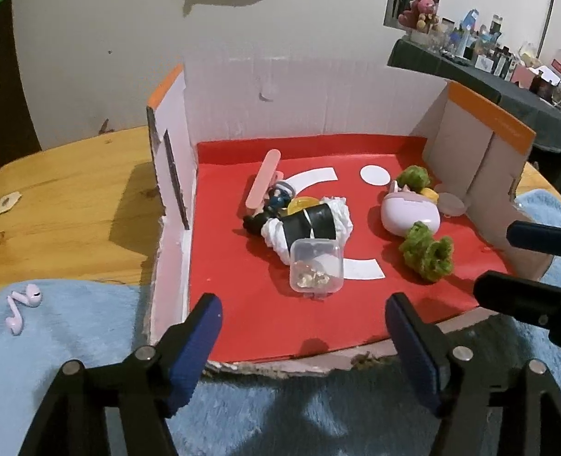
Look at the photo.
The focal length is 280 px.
Pixel column 514, row 69 sits 889mm from the camera.
The scene depth at pixel column 330, row 30 is 1004mm.
In this image, the depth of pixel column 219, row 180 is roughly 260mm.
